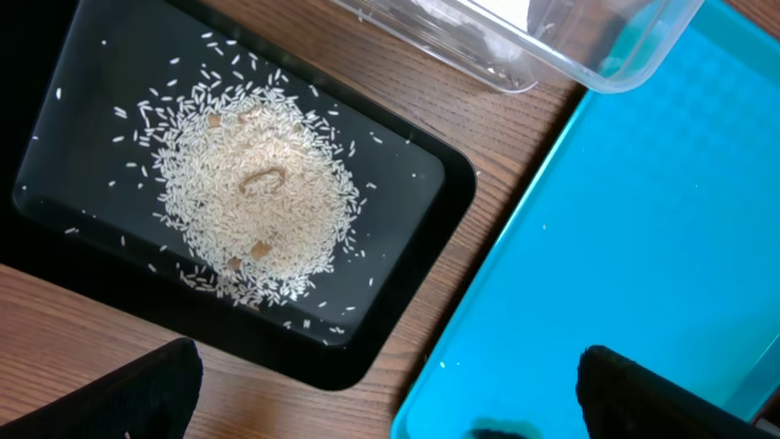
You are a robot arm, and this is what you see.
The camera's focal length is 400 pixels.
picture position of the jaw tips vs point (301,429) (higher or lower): Higher.
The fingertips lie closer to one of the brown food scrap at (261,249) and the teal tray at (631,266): the brown food scrap.
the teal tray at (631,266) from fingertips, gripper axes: Right 0.193 m, down 0.100 m, forward 0.197 m.
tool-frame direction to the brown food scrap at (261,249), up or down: Down.
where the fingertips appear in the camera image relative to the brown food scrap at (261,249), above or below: Below.
